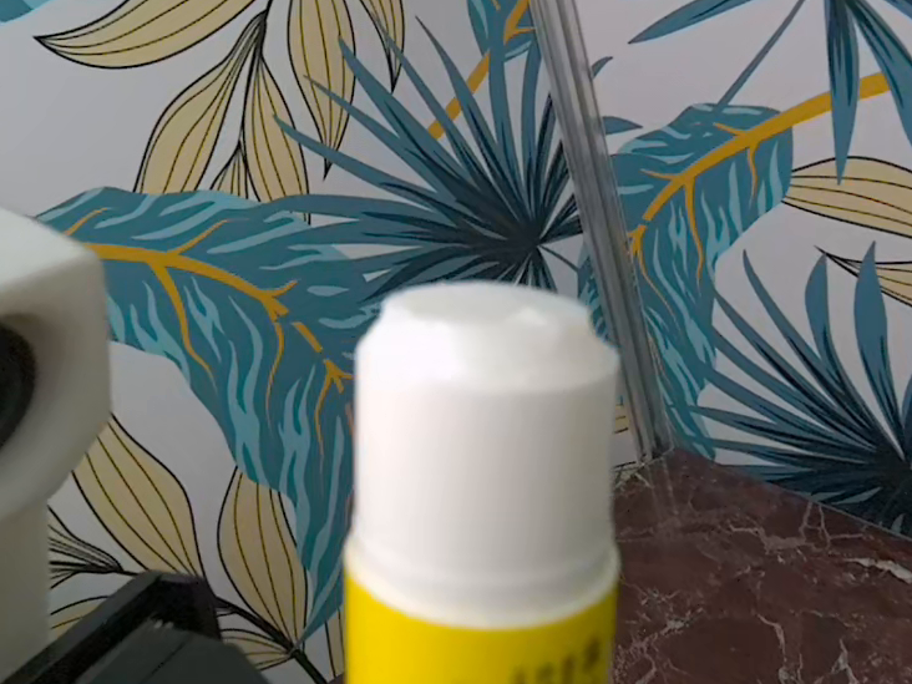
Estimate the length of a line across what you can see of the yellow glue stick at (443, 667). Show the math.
True size ≈ 2.3 cm
Endpoints: (345, 667), (608, 667)
Size in pixels = 608 - 345 = 263 px
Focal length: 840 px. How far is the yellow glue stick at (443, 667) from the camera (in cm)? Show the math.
Depth = focal length × true size / size in pixels = 840 × 2.3 / 263 = 7.3 cm
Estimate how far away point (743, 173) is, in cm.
75.9
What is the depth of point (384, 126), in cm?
79.6
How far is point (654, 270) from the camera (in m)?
0.909
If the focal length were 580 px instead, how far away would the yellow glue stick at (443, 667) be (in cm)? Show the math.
Depth = focal length × true size / size in pixels = 580 × 2.3 / 263 = 5.1 cm
